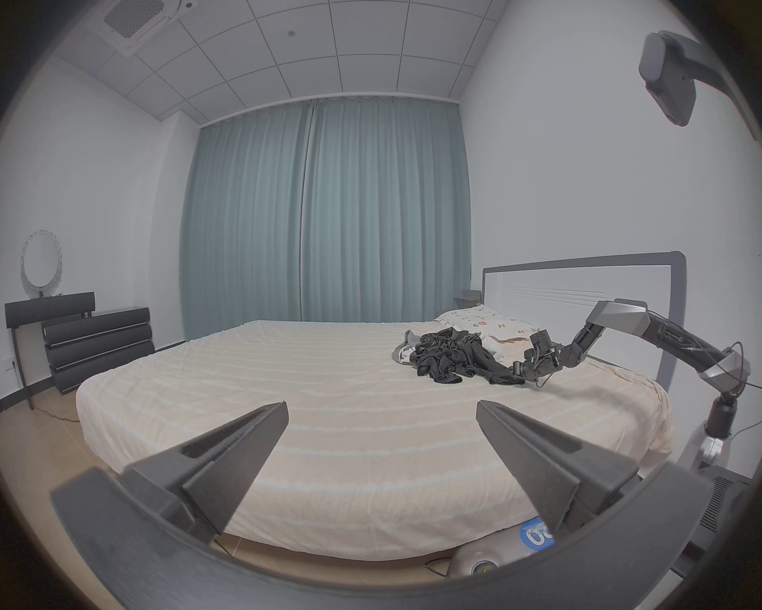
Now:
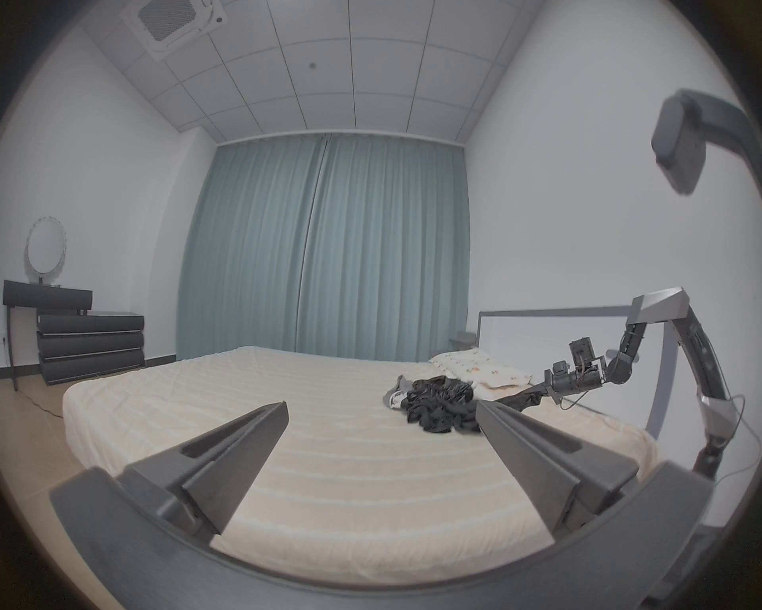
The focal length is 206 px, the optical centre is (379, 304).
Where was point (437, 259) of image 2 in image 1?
[437, 218]
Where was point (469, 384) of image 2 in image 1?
[477, 335]
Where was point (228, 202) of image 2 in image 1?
[218, 182]
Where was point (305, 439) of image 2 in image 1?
[317, 396]
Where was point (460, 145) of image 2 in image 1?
[453, 101]
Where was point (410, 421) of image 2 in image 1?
[420, 373]
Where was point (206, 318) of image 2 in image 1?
[210, 300]
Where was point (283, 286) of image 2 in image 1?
[284, 258]
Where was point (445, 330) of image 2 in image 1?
[450, 289]
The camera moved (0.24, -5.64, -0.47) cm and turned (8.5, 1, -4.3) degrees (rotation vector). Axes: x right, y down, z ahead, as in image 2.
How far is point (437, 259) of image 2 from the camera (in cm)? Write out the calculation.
In image 1: (437, 218)
Lens distortion: small
Without the rotation = (437, 218) rotated by (-8.5, -1, 4.3) degrees = (435, 256)
Shift in y = 256 - 259 = -3 px, too small to triangulate
Estimated depth ≈ 204.3 cm
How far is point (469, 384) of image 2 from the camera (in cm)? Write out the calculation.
In image 1: (477, 335)
Lens distortion: too large to triangulate
Estimated depth ≈ 80.8 cm
